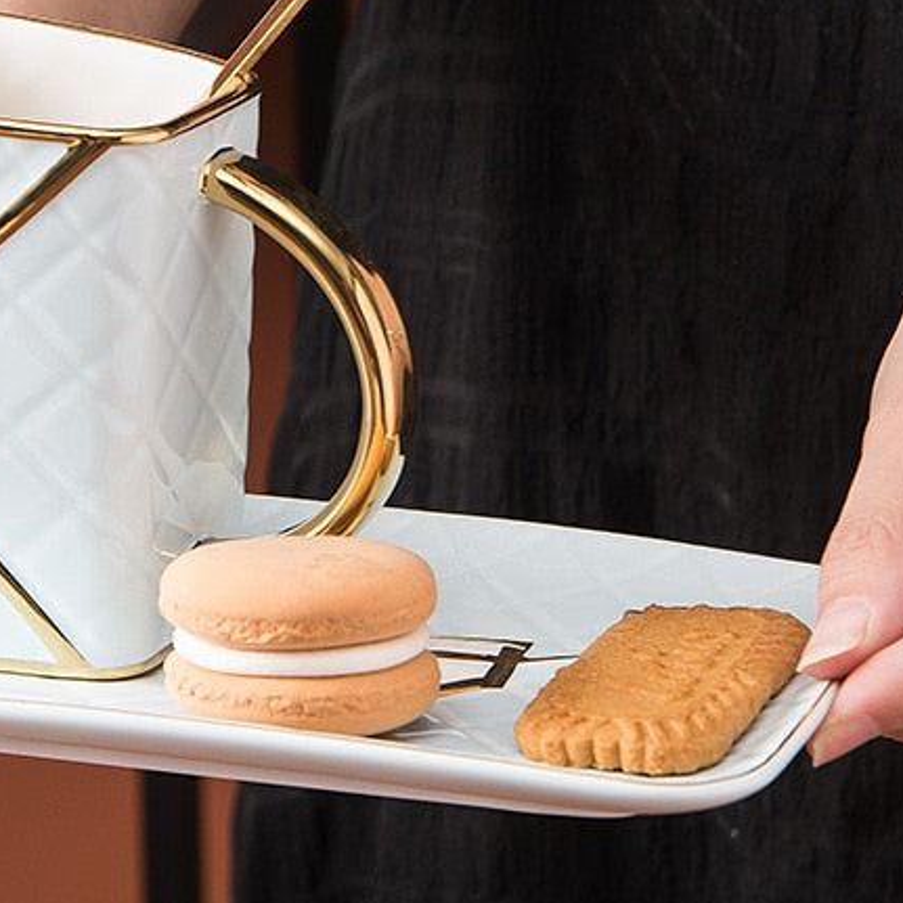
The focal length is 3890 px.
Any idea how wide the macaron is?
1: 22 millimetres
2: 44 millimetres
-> 2: 44 millimetres
